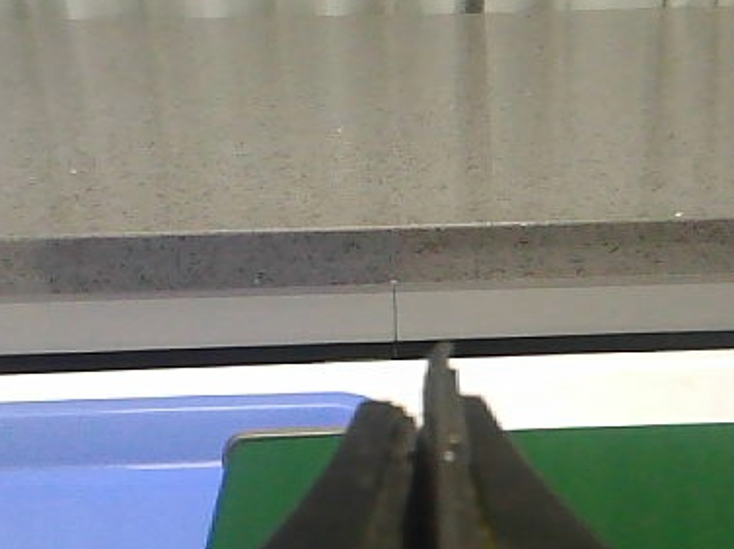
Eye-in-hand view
> The point at x=378, y=292 is less than 200 cm from camera, true? (yes/no)
Yes
> The point at x=324, y=148 is less than 50 cm from camera, true? (yes/no)
No
> The point at x=405, y=400 is less than 100 cm from camera, true? (yes/no)
Yes
> The point at x=384, y=252 is less than 100 cm from camera, true? (yes/no)
Yes
